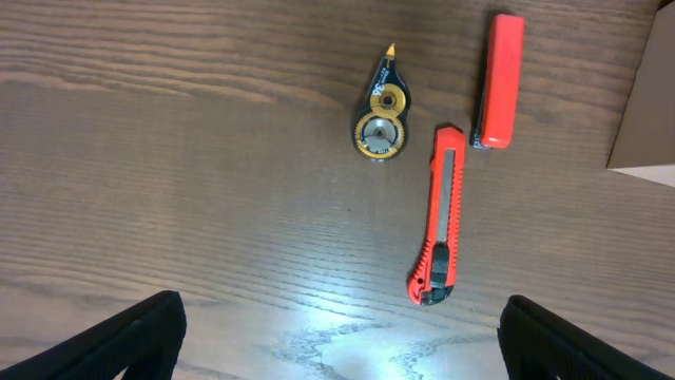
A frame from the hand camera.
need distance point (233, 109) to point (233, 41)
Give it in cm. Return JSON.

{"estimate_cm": 6.1}

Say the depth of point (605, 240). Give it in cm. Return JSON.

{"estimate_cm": 28.2}

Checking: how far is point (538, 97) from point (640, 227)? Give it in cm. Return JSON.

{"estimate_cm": 13.6}

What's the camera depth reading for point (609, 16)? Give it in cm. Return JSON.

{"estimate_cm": 28.1}

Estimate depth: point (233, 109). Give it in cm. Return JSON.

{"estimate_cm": 30.6}

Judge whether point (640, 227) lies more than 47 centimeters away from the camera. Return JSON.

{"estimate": false}

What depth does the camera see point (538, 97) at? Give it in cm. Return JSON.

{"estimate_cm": 28.5}

